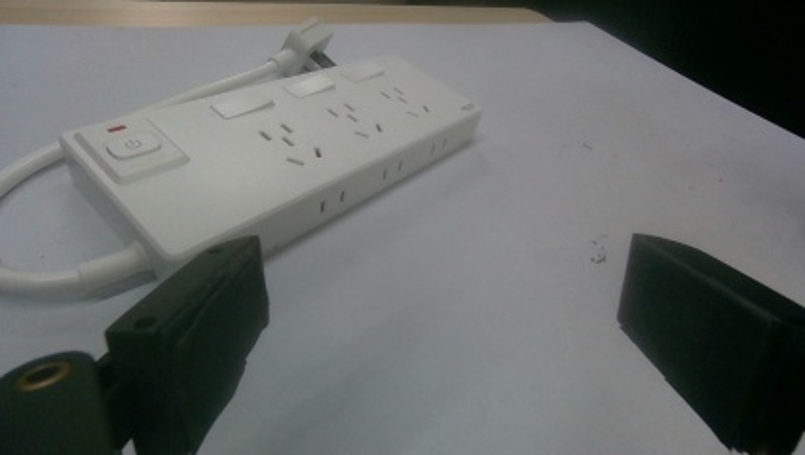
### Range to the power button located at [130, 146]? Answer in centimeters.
From the viewpoint of this photo, the power button located at [130, 146] is 16.9 centimeters away.

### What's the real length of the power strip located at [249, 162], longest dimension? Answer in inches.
The real-world length of the power strip located at [249, 162] comes to approximately 8.4 inches.

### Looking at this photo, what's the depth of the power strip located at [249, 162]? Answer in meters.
Relative to the camera, the power strip located at [249, 162] sits at a depth of 0.184 meters.

